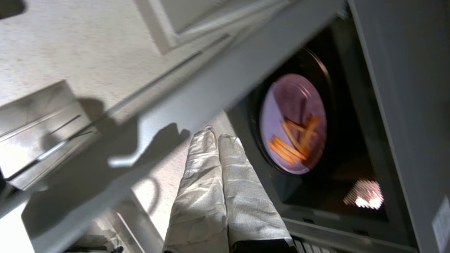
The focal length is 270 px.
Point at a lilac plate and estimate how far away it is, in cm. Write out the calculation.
Location: (292, 86)
Endpoints: (293, 73), (293, 174)
Span in pixels = 174 − 73 = 101 px
Physical span ≈ 19.6 cm
Depth = focal length × physical span / span in pixels = 270 × 19.6 / 101 = 52.4 cm
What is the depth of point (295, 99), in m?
0.540
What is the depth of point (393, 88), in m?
0.315
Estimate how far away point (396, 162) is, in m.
0.327
